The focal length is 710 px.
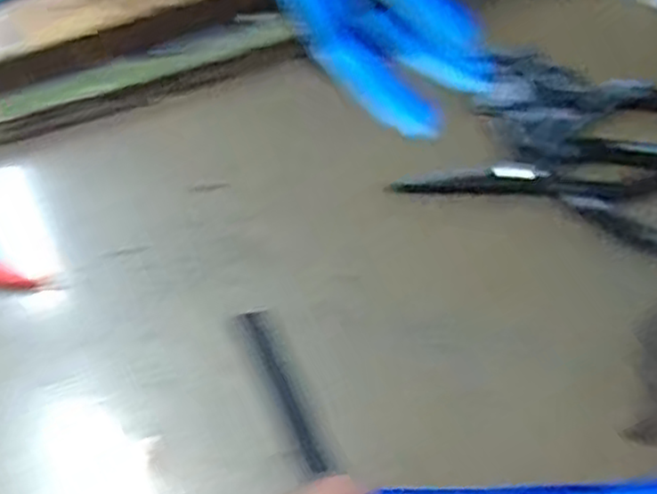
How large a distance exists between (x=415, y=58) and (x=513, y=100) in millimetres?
60

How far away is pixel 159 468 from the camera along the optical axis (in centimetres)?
31.2

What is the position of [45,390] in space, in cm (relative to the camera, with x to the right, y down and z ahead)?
(-13.6, 6.8, 31.7)

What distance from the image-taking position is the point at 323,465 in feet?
1.049

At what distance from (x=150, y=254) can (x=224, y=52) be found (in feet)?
0.435

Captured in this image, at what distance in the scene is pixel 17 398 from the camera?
1.022 feet

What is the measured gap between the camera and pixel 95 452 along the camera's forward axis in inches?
12.23

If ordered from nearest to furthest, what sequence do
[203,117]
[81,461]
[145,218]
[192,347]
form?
[81,461], [192,347], [145,218], [203,117]

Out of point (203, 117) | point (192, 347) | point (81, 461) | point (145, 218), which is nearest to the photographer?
point (81, 461)

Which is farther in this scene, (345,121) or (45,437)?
(345,121)

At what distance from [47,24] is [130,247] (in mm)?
129

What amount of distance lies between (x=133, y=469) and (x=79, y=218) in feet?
0.453

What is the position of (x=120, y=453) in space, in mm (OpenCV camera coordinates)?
(-97, 96, 312)

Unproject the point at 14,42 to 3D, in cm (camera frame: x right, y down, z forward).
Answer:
(-16.7, -10.9, 36.5)

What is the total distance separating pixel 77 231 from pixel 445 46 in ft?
0.775

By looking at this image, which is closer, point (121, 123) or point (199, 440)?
point (199, 440)

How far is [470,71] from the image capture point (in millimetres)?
451

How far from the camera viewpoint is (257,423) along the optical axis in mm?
328

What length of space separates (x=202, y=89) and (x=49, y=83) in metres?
0.087

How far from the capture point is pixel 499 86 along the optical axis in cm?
45.4

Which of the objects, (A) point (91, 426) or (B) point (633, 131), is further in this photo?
(B) point (633, 131)

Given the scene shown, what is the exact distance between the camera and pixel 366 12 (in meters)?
0.438

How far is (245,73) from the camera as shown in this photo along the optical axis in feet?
1.393
